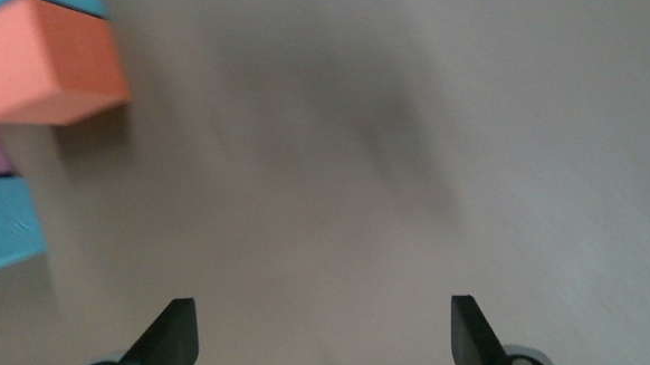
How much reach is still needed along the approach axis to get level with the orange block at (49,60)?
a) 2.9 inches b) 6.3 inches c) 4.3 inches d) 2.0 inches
c) 4.3 inches
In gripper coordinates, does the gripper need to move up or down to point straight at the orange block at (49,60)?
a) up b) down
a) up
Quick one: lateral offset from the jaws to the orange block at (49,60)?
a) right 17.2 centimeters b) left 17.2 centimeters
b) left 17.2 centimeters
